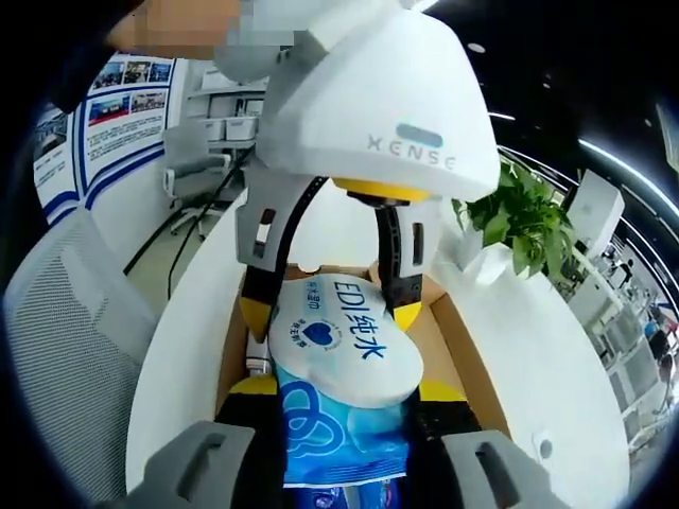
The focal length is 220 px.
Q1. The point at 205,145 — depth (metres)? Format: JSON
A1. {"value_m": 1.476}

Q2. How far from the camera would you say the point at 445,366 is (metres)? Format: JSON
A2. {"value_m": 0.274}

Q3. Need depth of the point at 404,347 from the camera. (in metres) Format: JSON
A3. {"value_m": 0.106}

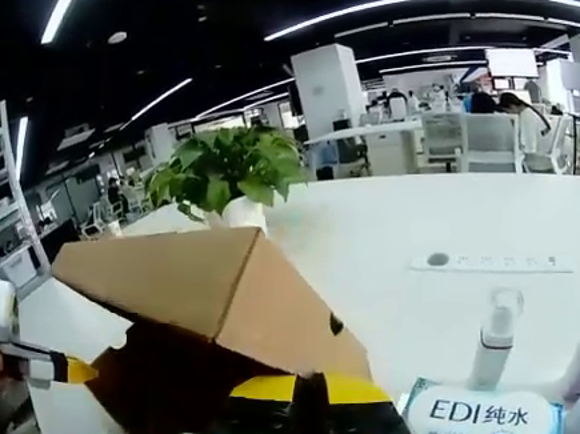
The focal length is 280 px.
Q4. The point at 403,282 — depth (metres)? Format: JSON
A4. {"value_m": 0.398}

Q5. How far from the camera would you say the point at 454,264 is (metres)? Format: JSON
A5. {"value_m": 0.398}

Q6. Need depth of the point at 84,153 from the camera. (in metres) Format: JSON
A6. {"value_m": 5.186}

